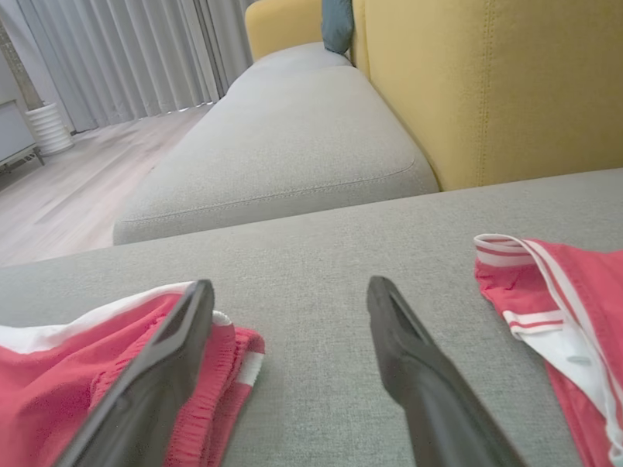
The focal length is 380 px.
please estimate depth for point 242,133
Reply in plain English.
It's about 81.3 cm away.
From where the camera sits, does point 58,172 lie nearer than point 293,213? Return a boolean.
False
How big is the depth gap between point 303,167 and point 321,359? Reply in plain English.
39.6 cm.
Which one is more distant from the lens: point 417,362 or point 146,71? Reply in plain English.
Point 146,71, I'd say.
